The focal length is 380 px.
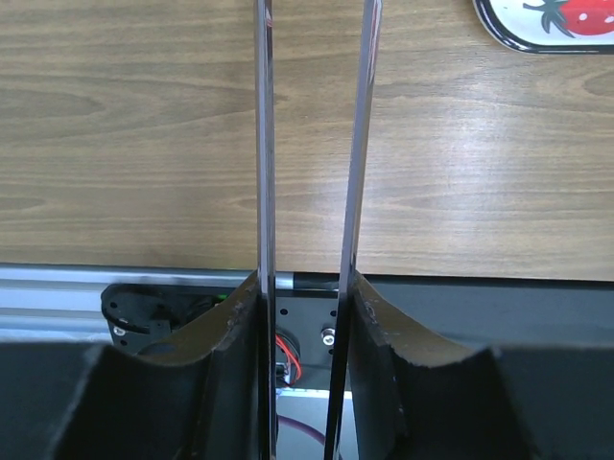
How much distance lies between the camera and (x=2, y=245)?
296 mm

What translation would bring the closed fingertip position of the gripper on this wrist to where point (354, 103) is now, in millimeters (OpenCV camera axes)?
(30, -100, 90)

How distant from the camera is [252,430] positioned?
0.354 ft

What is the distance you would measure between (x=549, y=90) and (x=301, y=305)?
0.227 metres

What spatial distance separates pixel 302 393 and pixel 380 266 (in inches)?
5.83

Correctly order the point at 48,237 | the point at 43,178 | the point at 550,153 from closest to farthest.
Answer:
the point at 550,153 < the point at 43,178 < the point at 48,237

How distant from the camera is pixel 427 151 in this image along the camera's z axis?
0.251m

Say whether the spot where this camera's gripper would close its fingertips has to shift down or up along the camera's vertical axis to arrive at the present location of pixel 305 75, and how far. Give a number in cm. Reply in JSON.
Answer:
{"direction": "up", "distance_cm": 11.6}

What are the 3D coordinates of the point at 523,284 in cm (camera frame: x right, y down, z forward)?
(16.7, 4.0, 29.1)

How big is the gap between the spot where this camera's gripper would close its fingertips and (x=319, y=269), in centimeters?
14.4

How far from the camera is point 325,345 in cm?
32.0

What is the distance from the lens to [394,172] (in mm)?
257

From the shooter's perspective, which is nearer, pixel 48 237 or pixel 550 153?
pixel 550 153

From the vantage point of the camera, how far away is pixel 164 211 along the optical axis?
277 millimetres

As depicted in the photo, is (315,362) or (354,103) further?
(315,362)

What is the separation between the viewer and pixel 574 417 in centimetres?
3.0

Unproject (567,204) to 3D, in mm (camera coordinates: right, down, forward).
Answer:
(182, -20, 262)

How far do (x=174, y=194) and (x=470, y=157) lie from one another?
20.9 centimetres

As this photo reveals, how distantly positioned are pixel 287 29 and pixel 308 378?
0.274m

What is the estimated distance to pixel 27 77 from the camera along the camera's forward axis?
241 mm

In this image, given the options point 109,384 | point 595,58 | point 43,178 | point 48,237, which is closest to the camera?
point 109,384

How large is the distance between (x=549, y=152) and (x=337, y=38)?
0.519ft

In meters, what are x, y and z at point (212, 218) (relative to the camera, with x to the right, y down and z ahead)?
(-0.072, -0.011, 0.278)

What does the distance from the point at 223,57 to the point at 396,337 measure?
0.698 feet

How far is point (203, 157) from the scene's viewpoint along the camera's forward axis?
25.9 centimetres

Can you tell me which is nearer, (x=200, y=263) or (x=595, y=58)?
(x=595, y=58)

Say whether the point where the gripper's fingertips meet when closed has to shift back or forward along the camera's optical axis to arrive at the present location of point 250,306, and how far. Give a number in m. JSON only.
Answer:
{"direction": "back", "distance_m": 0.044}
